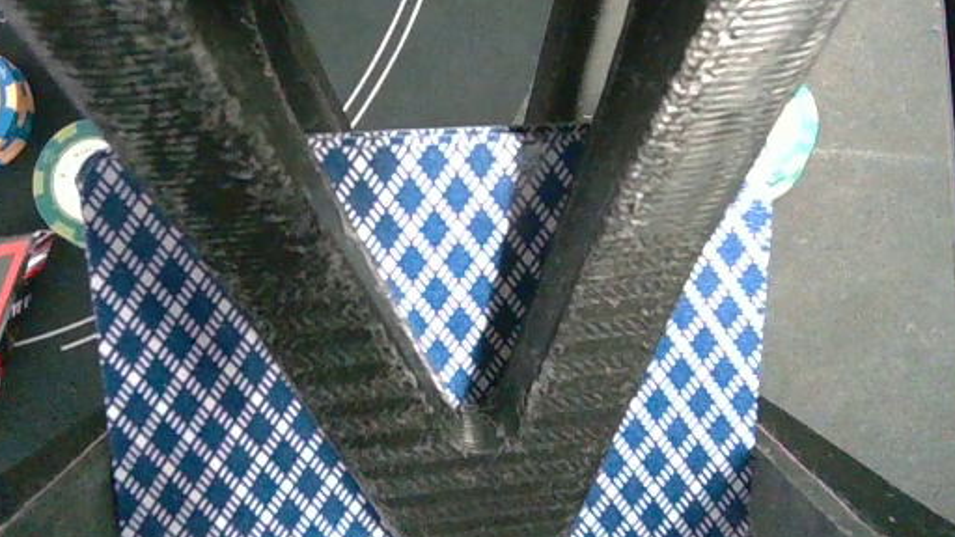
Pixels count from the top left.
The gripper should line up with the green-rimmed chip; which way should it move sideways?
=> left
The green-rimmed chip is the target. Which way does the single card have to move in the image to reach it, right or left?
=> left
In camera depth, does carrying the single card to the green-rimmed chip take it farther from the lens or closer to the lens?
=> farther
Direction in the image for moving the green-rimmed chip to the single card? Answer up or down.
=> down
